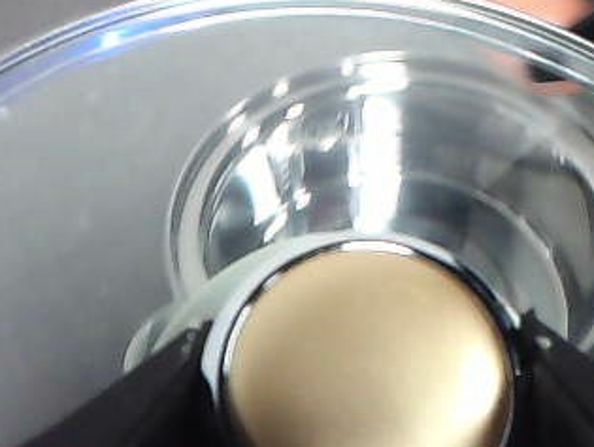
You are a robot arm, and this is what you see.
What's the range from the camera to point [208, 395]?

116 mm

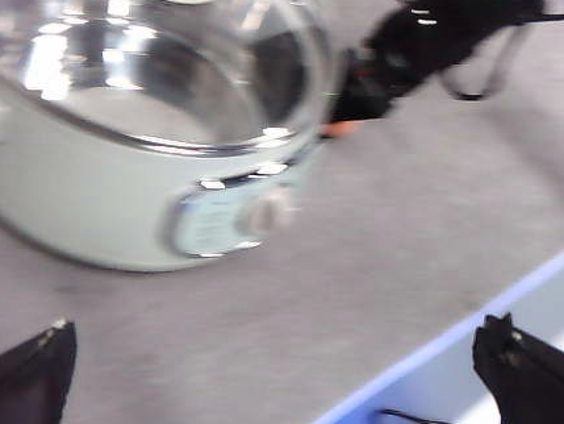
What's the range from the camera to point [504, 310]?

512 mm

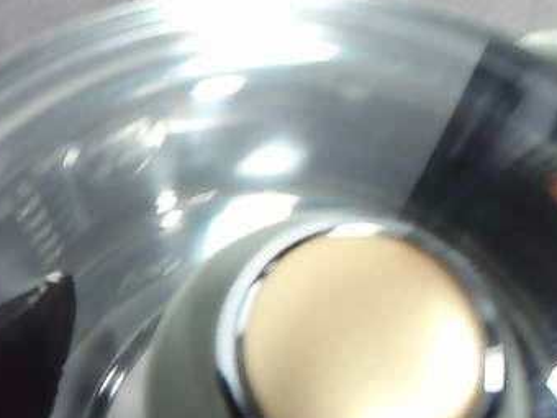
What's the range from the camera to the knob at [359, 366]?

125 mm

